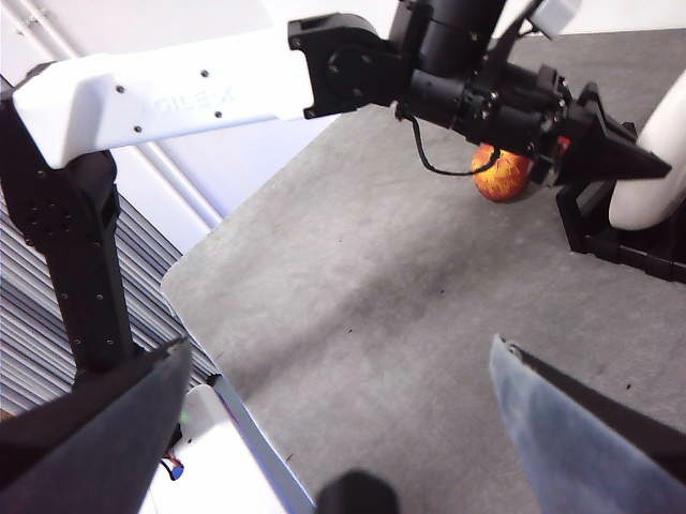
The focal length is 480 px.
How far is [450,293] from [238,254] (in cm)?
42.8

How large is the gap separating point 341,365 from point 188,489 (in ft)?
0.712

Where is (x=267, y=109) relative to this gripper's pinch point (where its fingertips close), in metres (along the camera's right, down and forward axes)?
(-0.058, -0.127, 0.200)

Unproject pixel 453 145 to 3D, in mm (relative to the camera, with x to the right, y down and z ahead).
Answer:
(157, -170, 744)

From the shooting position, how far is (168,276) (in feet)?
2.993

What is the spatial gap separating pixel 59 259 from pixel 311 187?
518 millimetres

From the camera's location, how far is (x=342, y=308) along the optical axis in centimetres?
62.0

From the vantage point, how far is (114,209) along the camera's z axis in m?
0.422

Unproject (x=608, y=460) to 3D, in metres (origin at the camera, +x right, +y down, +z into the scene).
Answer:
(0.046, 0.037, 0.086)

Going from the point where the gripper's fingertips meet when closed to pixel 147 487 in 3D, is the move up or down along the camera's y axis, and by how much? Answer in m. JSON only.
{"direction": "down", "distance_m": 0.025}

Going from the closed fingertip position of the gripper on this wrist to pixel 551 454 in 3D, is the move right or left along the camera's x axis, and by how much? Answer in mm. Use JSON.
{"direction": "right", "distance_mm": 43}

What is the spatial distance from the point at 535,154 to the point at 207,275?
2.086 feet

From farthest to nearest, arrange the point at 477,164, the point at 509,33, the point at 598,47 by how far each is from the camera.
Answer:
1. the point at 598,47
2. the point at 477,164
3. the point at 509,33

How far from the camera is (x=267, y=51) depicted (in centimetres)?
31.4

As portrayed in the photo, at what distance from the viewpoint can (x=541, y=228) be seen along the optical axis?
0.548 metres

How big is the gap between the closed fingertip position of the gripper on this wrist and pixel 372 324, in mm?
448

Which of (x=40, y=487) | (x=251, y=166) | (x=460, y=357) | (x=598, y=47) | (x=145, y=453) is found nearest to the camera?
(x=40, y=487)

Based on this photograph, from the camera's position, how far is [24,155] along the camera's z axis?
339 mm

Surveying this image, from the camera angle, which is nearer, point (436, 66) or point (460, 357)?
point (436, 66)

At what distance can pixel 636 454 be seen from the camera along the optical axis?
0.080m

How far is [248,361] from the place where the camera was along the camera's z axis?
0.642 metres

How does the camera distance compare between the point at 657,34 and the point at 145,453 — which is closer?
the point at 145,453

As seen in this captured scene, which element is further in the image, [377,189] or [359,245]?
[377,189]

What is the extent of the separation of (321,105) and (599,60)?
1.812ft

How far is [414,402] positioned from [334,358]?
125 millimetres

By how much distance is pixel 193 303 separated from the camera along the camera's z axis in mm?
806

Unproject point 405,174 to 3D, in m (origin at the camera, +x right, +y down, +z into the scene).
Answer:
(0.085, -0.128, 0.755)
